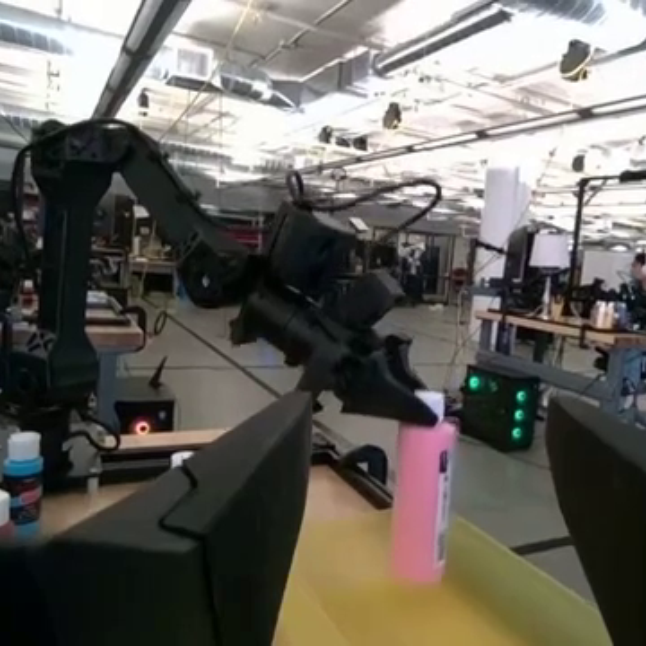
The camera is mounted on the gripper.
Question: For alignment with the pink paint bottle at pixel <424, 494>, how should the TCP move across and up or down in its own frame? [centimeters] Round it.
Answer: right 3; down 26

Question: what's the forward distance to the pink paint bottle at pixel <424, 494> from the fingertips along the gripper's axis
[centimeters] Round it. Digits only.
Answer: 32

